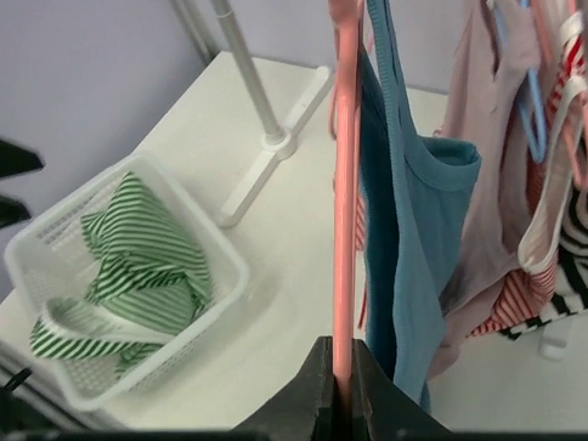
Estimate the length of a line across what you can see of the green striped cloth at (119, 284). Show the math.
Physical size ≈ 25.0 cm
Edges: (44, 357), (181, 227)
Apparent size = √((181 − 44)² + (357 − 227)²) = 189 px
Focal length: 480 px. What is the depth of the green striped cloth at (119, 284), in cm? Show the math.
Depth = focal length × physical size / apparent size = 480 × 25.0 / 189 = 63.5 cm
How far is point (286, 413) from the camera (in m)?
0.085
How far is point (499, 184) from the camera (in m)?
0.416
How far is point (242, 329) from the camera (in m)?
0.675
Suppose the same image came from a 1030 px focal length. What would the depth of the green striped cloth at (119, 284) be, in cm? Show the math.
Depth = focal length × physical size / apparent size = 1030 × 25.0 / 189 = 136.2 cm
